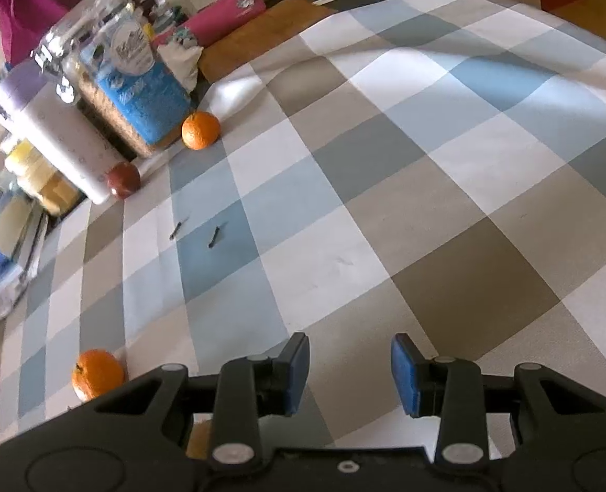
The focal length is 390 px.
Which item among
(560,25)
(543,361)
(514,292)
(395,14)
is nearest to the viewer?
(543,361)

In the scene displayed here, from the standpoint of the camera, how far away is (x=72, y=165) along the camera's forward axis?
14.52 inches

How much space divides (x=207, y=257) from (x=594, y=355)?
0.805 feet

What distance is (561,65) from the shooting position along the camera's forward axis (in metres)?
0.227

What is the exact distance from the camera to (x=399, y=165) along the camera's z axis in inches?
9.52

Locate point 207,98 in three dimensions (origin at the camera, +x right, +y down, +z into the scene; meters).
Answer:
(-0.109, -0.162, 0.404)

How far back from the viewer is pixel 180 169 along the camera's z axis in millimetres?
362

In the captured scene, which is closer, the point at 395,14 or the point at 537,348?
the point at 537,348

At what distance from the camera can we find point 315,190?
0.262 metres

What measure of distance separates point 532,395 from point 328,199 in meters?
0.199

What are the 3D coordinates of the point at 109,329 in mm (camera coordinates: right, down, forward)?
(-158, 66, 285)

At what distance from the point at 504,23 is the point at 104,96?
15.44 inches

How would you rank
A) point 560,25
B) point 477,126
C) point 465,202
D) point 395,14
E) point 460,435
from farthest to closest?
point 395,14 > point 560,25 > point 477,126 > point 465,202 > point 460,435

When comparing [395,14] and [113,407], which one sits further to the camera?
[395,14]

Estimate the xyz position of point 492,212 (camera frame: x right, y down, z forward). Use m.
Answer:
(0.102, -0.019, 0.194)

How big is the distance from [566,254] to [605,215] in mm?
35

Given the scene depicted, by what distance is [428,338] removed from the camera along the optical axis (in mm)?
175

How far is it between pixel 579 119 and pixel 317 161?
187 mm

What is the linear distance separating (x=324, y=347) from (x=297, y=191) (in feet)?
0.384

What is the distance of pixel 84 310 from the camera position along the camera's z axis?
31.7cm

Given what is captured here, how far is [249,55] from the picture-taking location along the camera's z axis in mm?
415

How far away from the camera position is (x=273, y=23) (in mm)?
445
